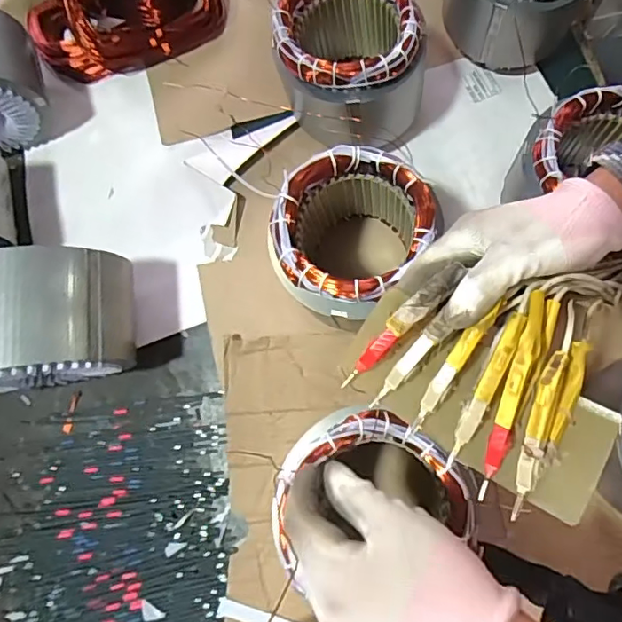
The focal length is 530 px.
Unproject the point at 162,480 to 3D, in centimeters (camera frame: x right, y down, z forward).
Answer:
(-14.6, 16.6, 60.2)

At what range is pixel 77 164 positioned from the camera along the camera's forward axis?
673 millimetres

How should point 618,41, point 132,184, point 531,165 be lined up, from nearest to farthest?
1. point 531,165
2. point 132,184
3. point 618,41

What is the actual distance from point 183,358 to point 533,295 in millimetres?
405

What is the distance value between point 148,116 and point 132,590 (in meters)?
0.52

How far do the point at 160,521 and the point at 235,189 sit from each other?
1.161 ft

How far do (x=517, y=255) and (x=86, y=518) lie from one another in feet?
1.67

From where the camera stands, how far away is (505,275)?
12.45 inches

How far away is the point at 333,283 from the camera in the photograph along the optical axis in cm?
43.3

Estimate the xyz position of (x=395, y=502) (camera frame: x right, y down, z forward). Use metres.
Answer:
(0.054, 0.114, 0.342)

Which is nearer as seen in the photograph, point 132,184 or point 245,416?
point 245,416

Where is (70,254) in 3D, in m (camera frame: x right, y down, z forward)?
(-0.214, -0.056, 0.512)

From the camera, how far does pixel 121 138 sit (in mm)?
668

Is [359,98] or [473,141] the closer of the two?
[359,98]

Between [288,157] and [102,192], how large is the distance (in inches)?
8.86

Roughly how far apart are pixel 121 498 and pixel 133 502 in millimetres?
14

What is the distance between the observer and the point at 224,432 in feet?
1.96

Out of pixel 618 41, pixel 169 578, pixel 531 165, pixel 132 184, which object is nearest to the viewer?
pixel 531 165

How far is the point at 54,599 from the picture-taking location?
0.60m

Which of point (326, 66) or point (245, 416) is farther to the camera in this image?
point (245, 416)

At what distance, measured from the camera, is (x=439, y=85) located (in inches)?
24.13

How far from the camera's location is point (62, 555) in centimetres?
60.5

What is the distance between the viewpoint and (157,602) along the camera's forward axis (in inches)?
23.03
